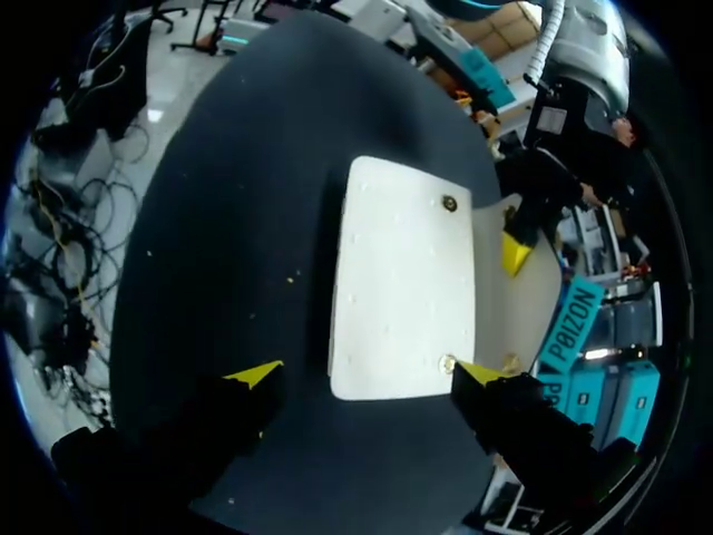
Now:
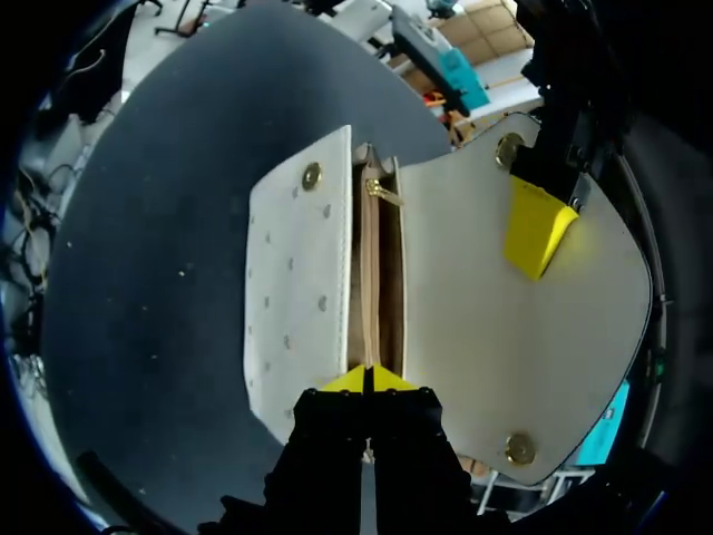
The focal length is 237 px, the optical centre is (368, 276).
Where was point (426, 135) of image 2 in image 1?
[468, 138]
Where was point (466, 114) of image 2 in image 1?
[494, 113]
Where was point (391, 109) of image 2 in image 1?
[438, 116]
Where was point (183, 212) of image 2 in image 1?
[282, 214]
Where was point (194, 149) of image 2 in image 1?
[283, 153]
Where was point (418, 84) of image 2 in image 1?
[440, 81]
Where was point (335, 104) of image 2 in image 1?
[395, 112]
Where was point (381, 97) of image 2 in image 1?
[428, 104]
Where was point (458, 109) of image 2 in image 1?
[486, 109]
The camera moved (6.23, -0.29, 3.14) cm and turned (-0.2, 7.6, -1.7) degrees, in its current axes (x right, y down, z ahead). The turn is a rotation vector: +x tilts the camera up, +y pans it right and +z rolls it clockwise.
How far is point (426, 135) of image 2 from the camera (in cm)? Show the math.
Match in image 1: (468, 138)
Lens distortion: too large to triangulate
Estimated depth ≈ 51.9 cm
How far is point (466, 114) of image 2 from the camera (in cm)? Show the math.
Match in image 1: (494, 113)
Lens distortion: too large to triangulate
Estimated depth ≈ 109.6 cm
